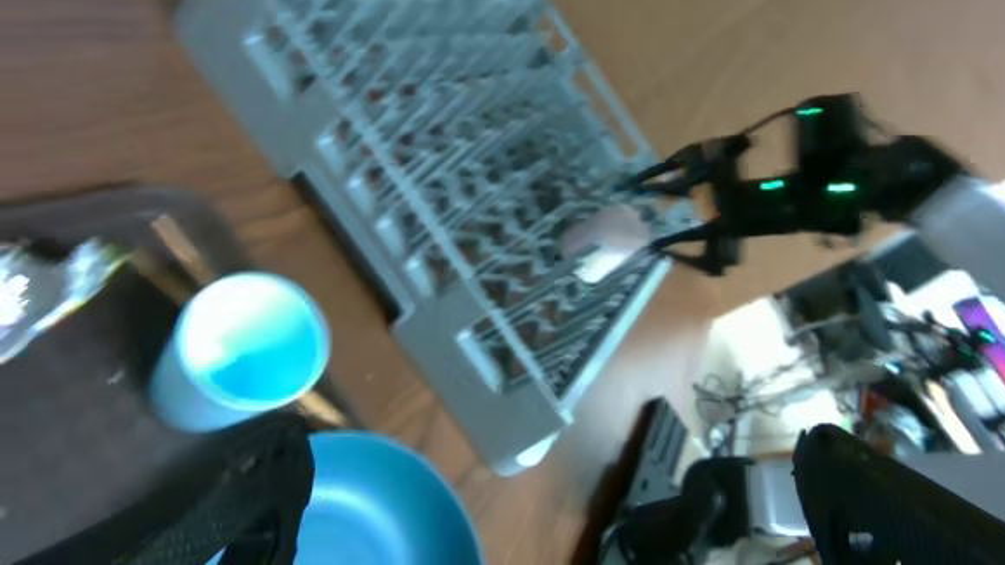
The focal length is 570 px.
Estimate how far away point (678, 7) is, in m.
0.84
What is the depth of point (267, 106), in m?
0.45
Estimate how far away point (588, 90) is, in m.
0.85
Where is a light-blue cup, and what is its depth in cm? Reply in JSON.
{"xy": [245, 356], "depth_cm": 34.9}
